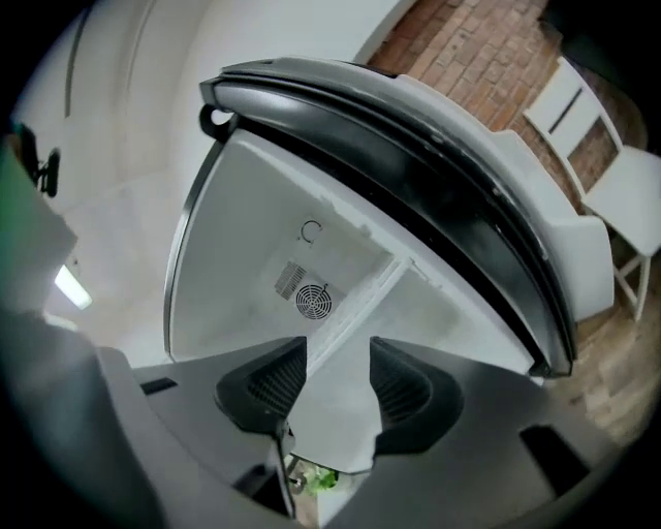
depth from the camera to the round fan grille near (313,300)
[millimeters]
approx. 326 millimeters
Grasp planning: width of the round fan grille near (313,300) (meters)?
approx. 0.081 meters
